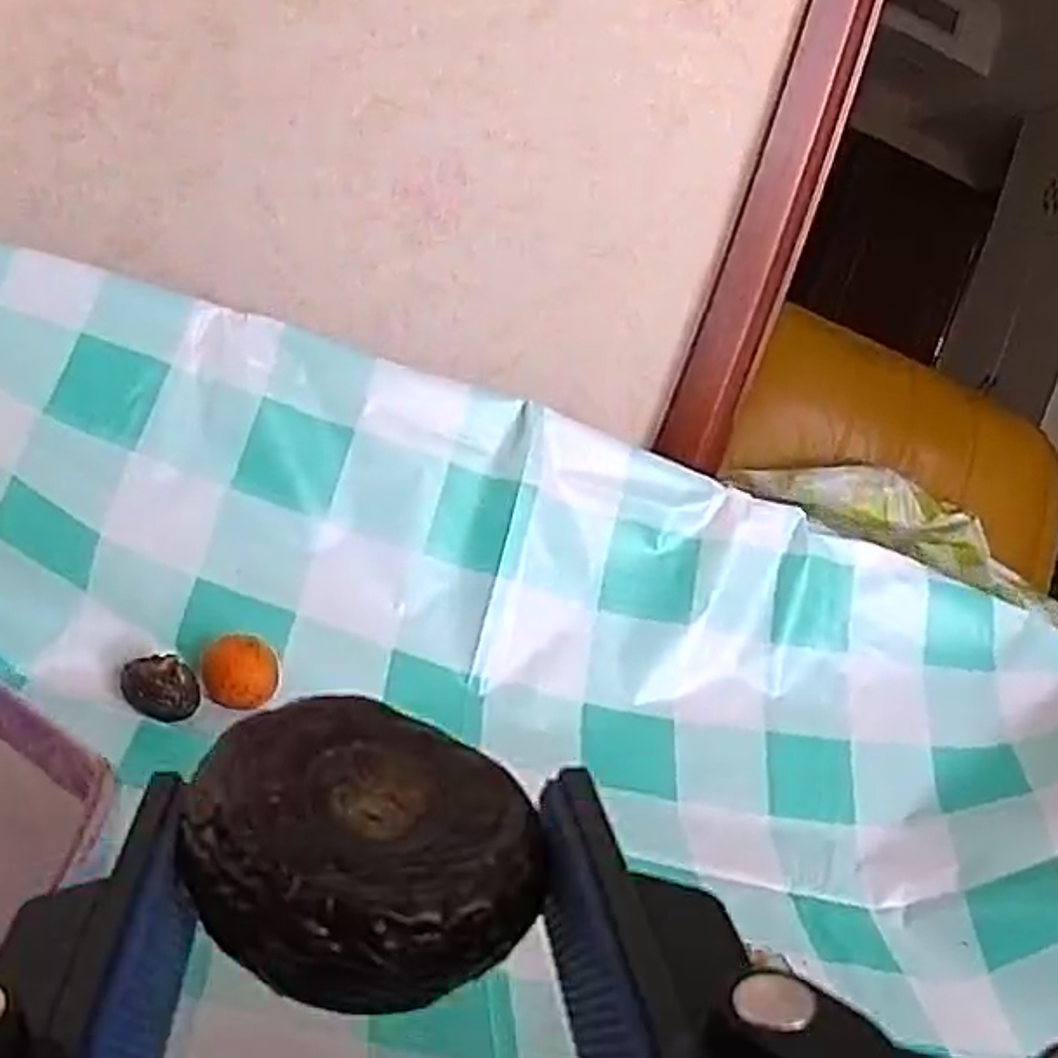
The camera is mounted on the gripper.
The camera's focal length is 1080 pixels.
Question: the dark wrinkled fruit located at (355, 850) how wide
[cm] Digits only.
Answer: 3.9

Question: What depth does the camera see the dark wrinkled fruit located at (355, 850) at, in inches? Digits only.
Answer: 4.3

